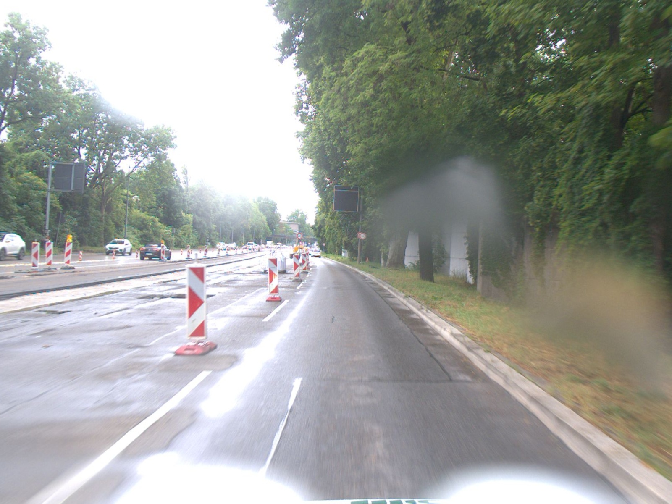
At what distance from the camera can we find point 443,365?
9037 mm

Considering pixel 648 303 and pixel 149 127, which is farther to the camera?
pixel 149 127

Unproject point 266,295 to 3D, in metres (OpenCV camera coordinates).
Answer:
(-2.25, 1.35, 22.15)

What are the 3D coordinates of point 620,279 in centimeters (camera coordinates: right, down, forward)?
(651, 59, 1522)

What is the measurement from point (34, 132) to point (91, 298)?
53.9 m

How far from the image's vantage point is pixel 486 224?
2507cm

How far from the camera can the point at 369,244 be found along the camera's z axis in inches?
2875

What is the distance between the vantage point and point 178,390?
289 inches

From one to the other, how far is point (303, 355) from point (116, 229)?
74.3m

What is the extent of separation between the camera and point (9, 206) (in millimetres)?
53898

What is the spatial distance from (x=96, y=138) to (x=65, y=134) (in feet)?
10.4

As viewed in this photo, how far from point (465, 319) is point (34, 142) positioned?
208 feet

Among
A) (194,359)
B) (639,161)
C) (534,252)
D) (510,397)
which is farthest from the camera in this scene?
(534,252)

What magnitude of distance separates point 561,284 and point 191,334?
978 centimetres

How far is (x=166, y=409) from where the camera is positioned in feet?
21.5

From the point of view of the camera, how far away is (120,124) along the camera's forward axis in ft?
225

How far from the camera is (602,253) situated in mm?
14832

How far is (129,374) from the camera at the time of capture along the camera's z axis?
8346 millimetres

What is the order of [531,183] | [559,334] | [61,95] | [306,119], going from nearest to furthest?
1. [559,334]
2. [531,183]
3. [61,95]
4. [306,119]

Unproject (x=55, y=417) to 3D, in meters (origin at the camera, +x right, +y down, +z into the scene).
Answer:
(-2.51, 1.42, 6.21)

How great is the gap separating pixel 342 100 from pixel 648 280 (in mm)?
12434

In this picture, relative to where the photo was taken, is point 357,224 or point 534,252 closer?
point 534,252

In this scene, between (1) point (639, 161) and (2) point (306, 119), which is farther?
(2) point (306, 119)
